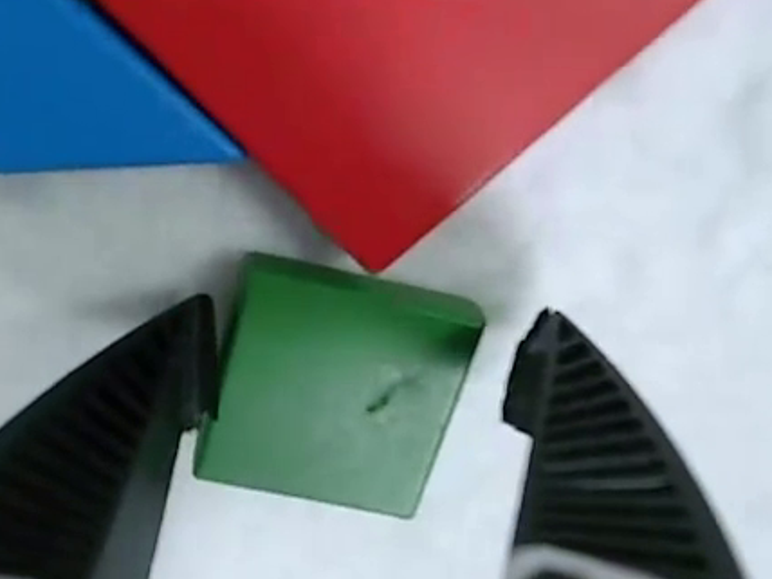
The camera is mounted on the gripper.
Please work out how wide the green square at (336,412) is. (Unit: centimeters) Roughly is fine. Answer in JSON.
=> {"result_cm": 3}
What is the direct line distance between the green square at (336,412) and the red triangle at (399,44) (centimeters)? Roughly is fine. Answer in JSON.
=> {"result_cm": 5}
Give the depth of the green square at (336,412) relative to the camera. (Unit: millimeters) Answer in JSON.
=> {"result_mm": 120}
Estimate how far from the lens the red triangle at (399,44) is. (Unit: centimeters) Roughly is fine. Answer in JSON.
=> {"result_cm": 10}
